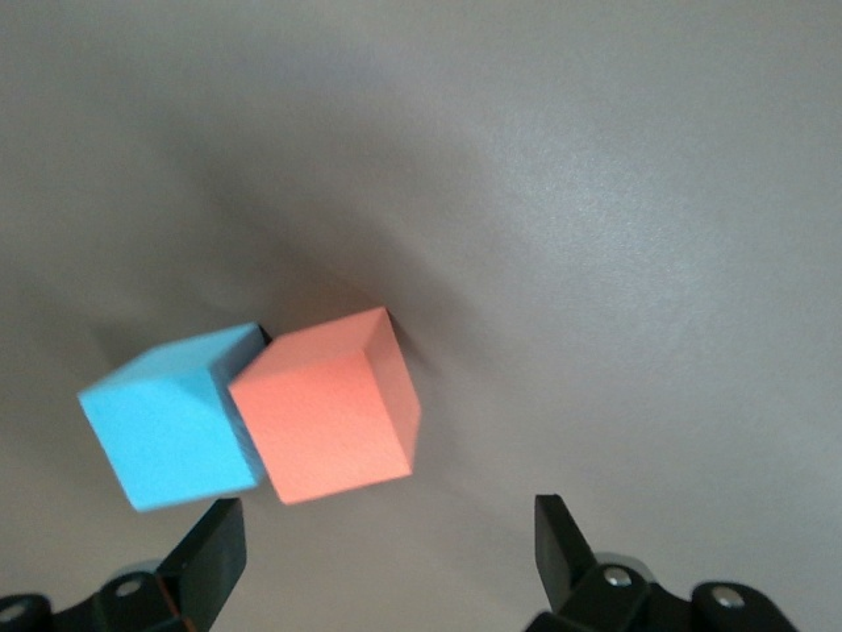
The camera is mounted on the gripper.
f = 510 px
Q1. Which direction, left or right, is a sideways-moving arm going if it passes over the orange block near column 325, row 400 before the light-blue cube near column 165, row 420?
(A) left (B) right
A1. A

Q2. If this image were rotated a full 360 degrees, on which side of the light-blue cube near column 165, row 420 would the orange block near column 325, row 400 be, left or right?
(A) right (B) left
A2. A

